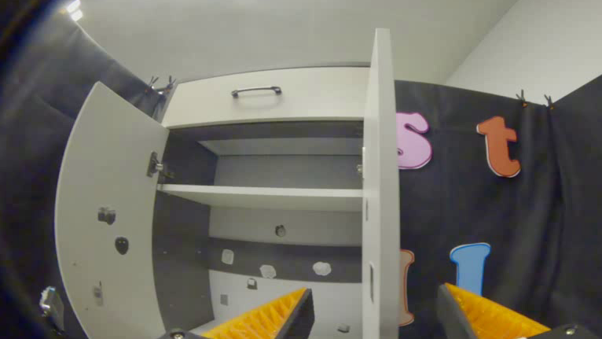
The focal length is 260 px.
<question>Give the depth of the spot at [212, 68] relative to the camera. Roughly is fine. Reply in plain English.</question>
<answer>Relative to the camera, the spot at [212, 68] sits at a depth of 195 centimetres.</answer>
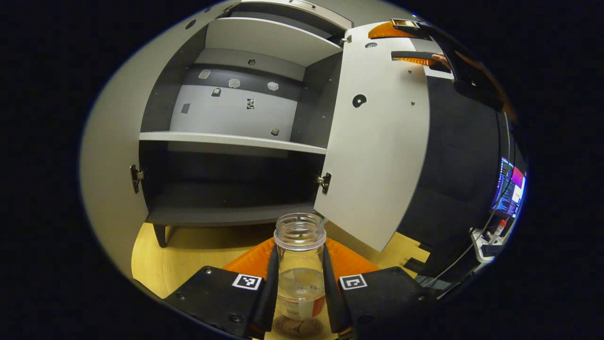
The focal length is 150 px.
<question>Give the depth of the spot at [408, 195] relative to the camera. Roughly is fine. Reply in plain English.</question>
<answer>Relative to the camera, the spot at [408, 195] sits at a depth of 21 centimetres.</answer>
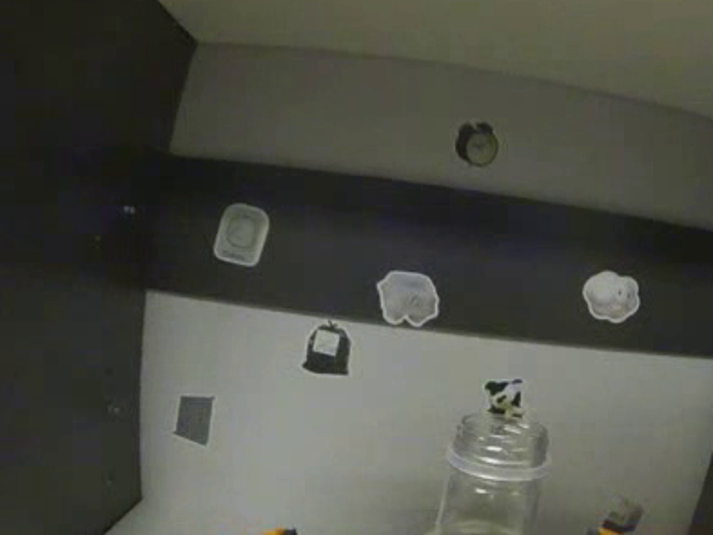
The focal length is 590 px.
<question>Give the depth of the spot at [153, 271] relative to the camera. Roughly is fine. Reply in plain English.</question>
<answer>Relative to the camera, the spot at [153, 271] sits at a depth of 43 centimetres.</answer>
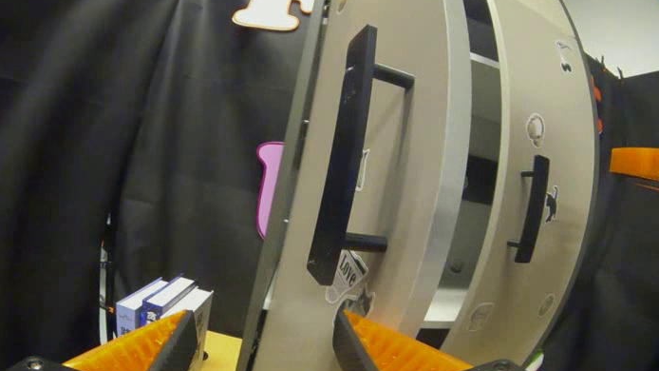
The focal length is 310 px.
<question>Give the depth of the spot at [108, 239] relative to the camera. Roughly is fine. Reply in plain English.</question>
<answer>Relative to the camera, the spot at [108, 239] sits at a depth of 57 centimetres.</answer>
